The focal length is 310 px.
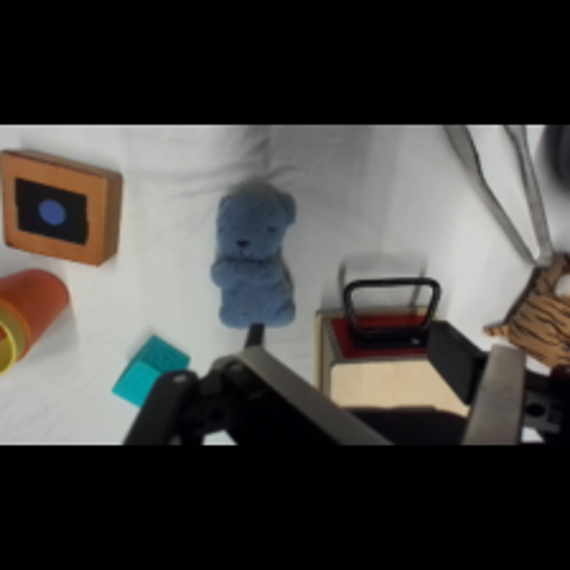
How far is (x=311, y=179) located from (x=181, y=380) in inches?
10.84

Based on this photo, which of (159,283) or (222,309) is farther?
(159,283)

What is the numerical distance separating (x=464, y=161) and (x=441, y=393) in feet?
0.798

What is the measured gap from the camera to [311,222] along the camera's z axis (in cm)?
34.2

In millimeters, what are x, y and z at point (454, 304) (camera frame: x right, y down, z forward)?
(215, 19, 395)

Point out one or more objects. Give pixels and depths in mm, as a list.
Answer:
- drawer [388, 360]: 303 mm
- blue stuffed bear [253, 255]: 297 mm
- orange block [59, 204]: 284 mm

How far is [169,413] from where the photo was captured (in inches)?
3.35

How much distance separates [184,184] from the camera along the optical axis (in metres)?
0.320

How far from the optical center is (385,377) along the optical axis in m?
0.305

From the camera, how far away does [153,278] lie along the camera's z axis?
35.7 centimetres

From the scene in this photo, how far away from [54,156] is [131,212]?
0.266 feet

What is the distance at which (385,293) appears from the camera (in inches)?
15.16

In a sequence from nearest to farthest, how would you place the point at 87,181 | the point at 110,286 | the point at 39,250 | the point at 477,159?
the point at 87,181 < the point at 39,250 < the point at 477,159 < the point at 110,286

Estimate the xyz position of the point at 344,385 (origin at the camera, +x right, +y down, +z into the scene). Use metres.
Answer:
(0.058, 0.097, 0.307)

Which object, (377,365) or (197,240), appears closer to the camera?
(377,365)

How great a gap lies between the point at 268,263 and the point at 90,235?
173 mm

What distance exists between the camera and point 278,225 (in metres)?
0.306

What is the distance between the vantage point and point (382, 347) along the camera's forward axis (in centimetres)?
32.7
